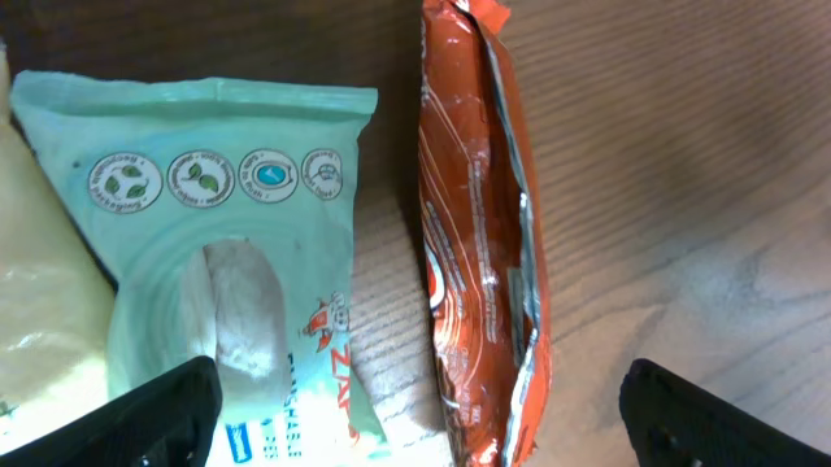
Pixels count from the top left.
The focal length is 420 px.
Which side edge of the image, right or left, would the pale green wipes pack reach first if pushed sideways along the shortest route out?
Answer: left
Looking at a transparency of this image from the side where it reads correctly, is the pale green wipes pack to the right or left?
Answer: left
